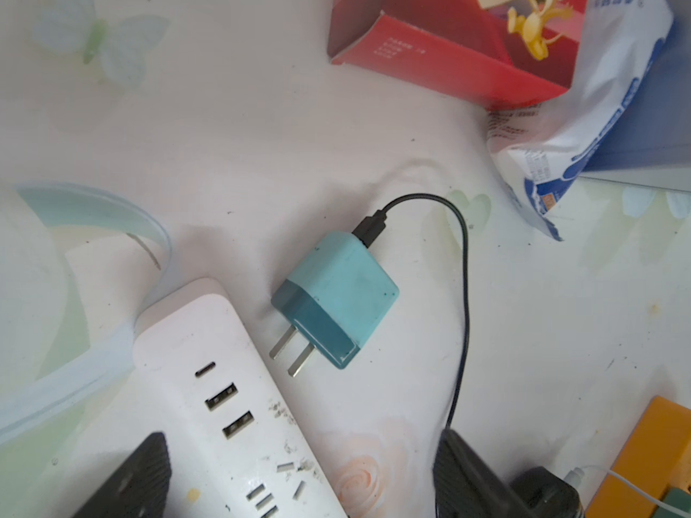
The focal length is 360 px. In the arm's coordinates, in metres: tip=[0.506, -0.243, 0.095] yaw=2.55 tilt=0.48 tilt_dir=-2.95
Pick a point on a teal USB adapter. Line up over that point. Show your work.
Teal USB adapter: at (333, 298)
Spot straight below the gripper: (258, 362)
Gap right in the picture ≈ 0.032 m
Gap up in the picture ≈ 0.022 m
Picture right, in the arm's axes = (cos(yaw), sin(yaw)) = (cos(2.55), sin(2.55)) = (-0.830, 0.558)
Picture up, in the arm's axes = (-sin(yaw), cos(yaw)) = (-0.558, -0.830)
Move = gap right * picture right + gap up * picture up = 0.032 * (-0.830, 0.558) + 0.022 * (-0.558, -0.830) = (-0.039, 0.000) m
Goal = tip + move = (0.506, -0.243) + (-0.039, 0.000) = (0.467, -0.243) m
Length of the move = sqrt((-0.039)^2 + 0.000^2) = 0.039 m
Lined up before the move (within 0.02 m)? 0.039 >= 0.02, so no
